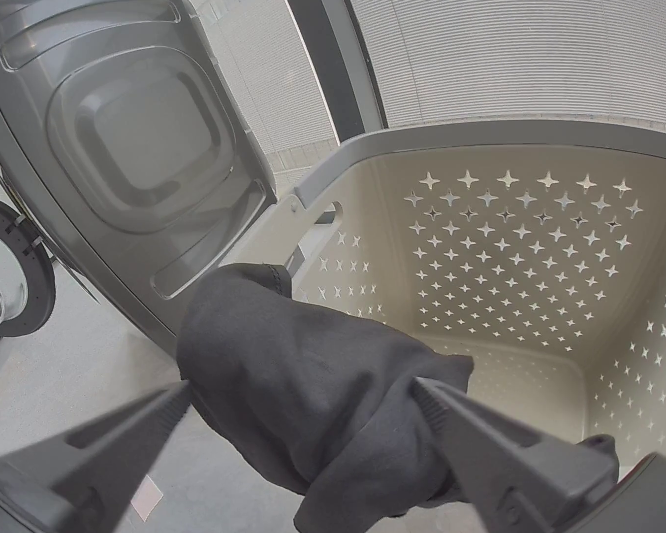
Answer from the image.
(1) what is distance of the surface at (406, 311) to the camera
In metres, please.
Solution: 0.407 metres
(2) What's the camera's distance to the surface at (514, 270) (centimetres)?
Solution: 27.5 centimetres
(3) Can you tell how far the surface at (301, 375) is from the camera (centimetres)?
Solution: 8.7 centimetres
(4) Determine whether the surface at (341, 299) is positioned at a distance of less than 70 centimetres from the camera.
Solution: yes
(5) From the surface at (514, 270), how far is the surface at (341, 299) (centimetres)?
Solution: 20.8 centimetres
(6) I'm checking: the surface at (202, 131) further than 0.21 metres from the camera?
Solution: yes
